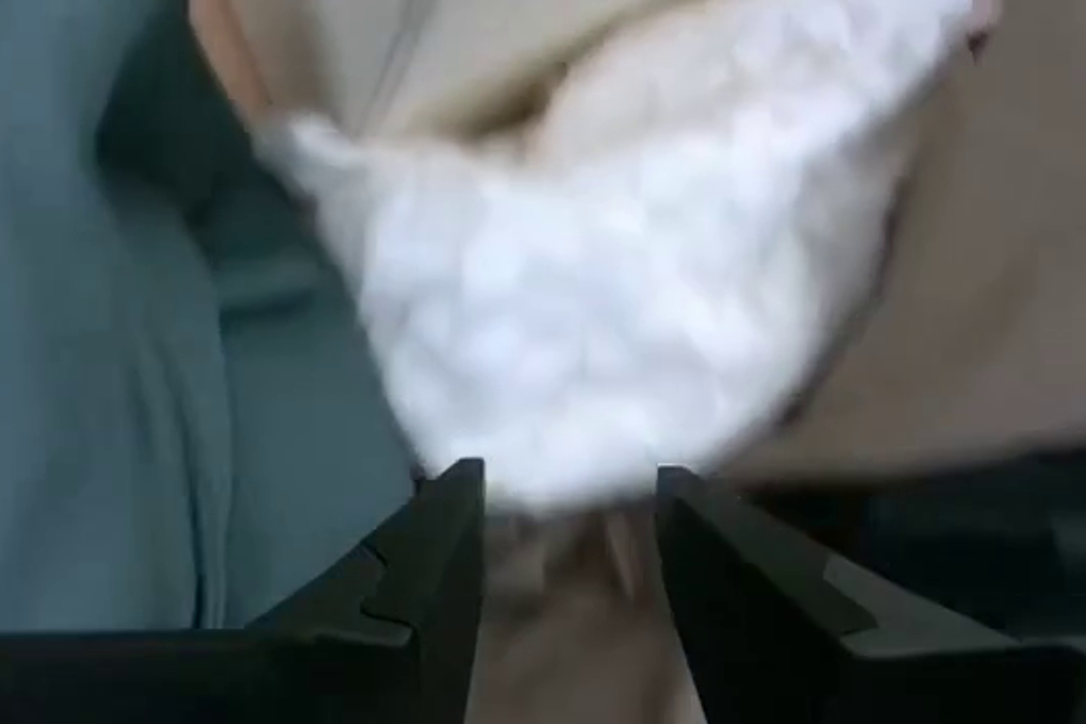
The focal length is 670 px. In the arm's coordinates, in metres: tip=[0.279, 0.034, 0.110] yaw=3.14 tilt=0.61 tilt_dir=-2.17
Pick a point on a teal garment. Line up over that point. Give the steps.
Teal garment: at (129, 456)
Where the gripper would land: (526, 486)
Error right in the picture ≈ -0.068 m
Error up in the picture ≈ 0.005 m
Picture right, in the arm's axes = (cos(yaw), sin(yaw)) = (cos(3.14), sin(3.14)) = (-1.000, 0.002)
Picture up, in the arm's axes = (-sin(yaw), cos(yaw)) = (-0.002, -1.000)
Move = error right × picture right + error up × picture up = -0.068 × (-1.000, 0.002) + 0.005 × (-0.002, -1.000) = (0.068, -0.005) m
New position = tip + move = (0.279, 0.034) + (0.068, -0.005) = (0.347, 0.029) m
Length of the move = √(0.068² + (-0.005)²) = 0.068 m
Lined up already (within 0.02 m)? 0.068 ≥ 0.02, so no
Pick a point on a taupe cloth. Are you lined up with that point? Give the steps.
Taupe cloth: at (1002, 358)
Where the gripper would land: (526, 486)
Error right in the picture ≈ 0.092 m
Error up in the picture ≈ 0.025 m
Picture right, in the arm's axes = (cos(yaw), sin(yaw)) = (cos(3.14), sin(3.14)) = (-1.000, 0.002)
Picture up, in the arm's axes = (-sin(yaw), cos(yaw)) = (-0.002, -1.000)
Move = error right × picture right + error up × picture up = 0.092 × (-1.000, 0.002) + 0.025 × (-0.002, -1.000) = (-0.092, -0.025) m
New position = tip + move = (0.279, 0.034) + (-0.092, -0.025) = (0.187, 0.009) m
Length of the move = √((-0.092)² + (-0.025)²) = 0.095 m
Lined up (within 0.02 m)? 0.095 ≥ 0.02, so no
